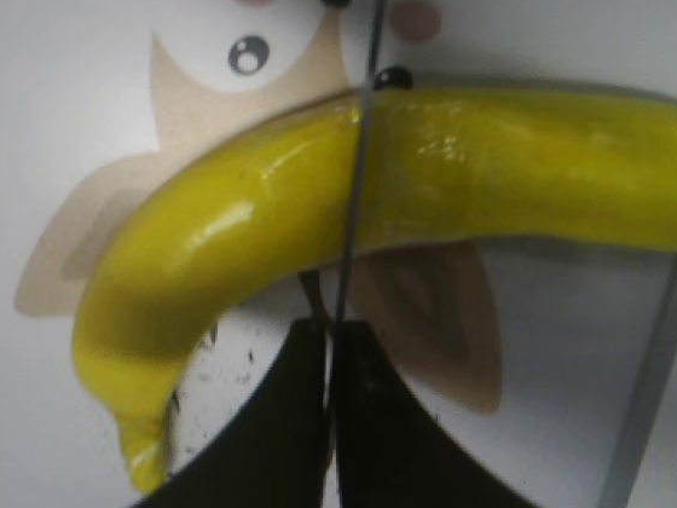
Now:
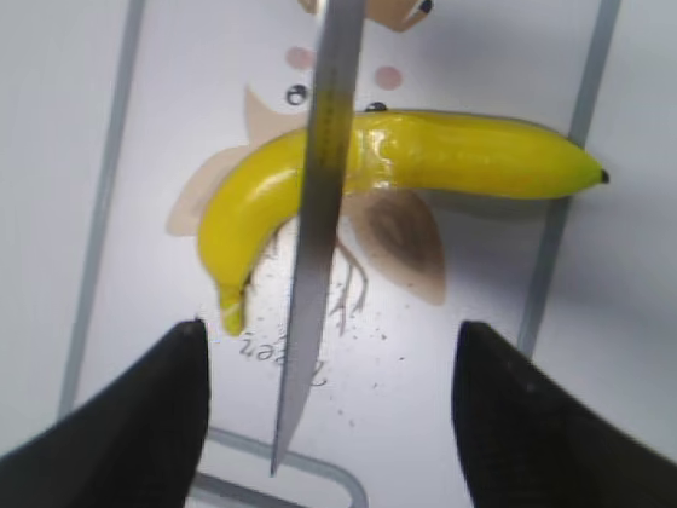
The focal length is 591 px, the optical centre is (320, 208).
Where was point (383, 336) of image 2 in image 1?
hidden
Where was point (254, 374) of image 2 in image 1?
out of view
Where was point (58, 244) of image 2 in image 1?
out of view
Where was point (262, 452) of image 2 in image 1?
out of view
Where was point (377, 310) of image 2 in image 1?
hidden
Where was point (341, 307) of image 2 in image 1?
hidden
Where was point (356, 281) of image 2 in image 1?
hidden
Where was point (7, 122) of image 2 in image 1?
out of view
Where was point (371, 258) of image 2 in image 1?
hidden
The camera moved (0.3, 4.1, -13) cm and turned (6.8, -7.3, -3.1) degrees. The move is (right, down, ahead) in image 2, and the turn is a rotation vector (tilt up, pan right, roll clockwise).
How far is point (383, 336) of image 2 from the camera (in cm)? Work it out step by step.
In image 1: hidden, so can't triangulate
Depth ≈ 29.5 cm
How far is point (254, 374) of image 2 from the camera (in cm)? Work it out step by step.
In image 1: out of view, so can't triangulate
Depth ≈ 30.9 cm
